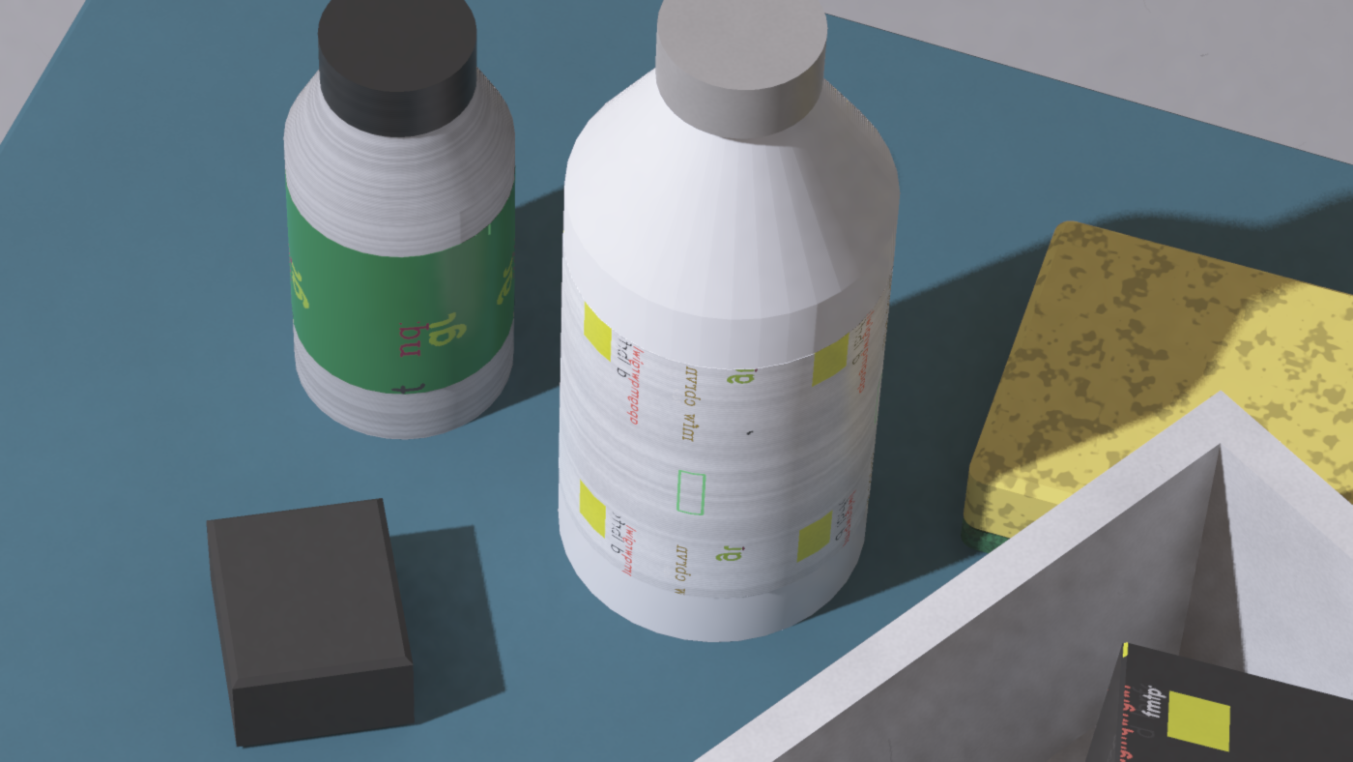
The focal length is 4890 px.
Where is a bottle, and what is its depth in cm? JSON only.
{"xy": [724, 327], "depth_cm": 88.0}
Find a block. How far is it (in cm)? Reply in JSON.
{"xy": [310, 622], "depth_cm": 93.1}
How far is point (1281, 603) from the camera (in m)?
0.910
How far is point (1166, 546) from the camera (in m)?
0.912
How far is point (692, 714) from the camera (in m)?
0.947
